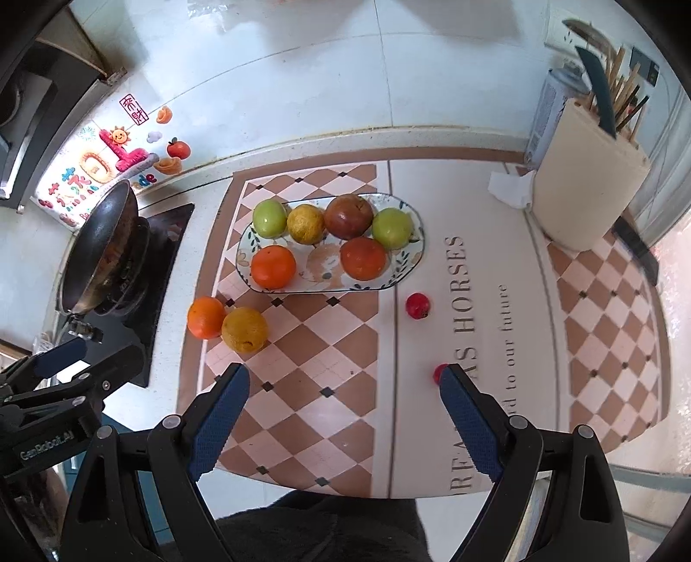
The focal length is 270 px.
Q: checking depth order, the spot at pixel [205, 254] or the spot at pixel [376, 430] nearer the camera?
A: The nearer one is the spot at pixel [376, 430].
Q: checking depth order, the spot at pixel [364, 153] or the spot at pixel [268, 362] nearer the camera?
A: The nearer one is the spot at pixel [268, 362].
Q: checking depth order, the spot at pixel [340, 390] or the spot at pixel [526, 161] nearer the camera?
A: The nearer one is the spot at pixel [340, 390].
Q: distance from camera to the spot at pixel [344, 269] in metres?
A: Around 0.331 m.
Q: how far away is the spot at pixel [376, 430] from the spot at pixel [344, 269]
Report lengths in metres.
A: approx 0.202 m
